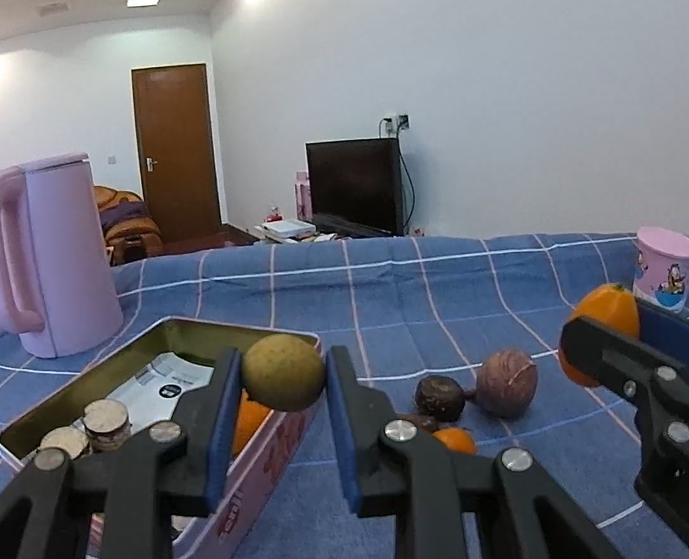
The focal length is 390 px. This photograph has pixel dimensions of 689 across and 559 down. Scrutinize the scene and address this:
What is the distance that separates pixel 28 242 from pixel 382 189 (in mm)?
1581

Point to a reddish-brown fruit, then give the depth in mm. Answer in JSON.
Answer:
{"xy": [507, 383], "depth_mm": 237}

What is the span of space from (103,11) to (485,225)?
13.864 ft

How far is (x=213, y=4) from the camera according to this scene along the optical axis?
132.88 inches

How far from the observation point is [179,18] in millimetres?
3453

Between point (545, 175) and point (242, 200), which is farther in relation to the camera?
point (242, 200)

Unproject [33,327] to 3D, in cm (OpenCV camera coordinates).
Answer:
(-30.9, 5.4, 29.7)

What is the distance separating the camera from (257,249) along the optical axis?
47.9 cm

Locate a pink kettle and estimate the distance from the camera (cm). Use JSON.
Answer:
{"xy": [47, 258], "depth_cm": 30.6}

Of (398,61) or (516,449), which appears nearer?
(516,449)

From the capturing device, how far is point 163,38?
3.425 meters

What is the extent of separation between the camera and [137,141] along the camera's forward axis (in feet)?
11.752

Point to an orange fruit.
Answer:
(248, 424)

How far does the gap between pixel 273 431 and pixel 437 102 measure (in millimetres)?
1622

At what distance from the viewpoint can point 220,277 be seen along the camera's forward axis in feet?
1.480

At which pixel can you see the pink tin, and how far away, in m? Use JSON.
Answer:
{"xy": [260, 492], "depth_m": 0.186}

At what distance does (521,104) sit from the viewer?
1186 mm

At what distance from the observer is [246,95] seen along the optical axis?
125.19 inches

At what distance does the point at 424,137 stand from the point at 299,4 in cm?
145.2

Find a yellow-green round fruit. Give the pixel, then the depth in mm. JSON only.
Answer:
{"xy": [283, 373], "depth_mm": 108}

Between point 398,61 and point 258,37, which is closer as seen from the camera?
point 398,61

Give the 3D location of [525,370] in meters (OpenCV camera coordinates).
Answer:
(0.124, 0.062, 0.238)
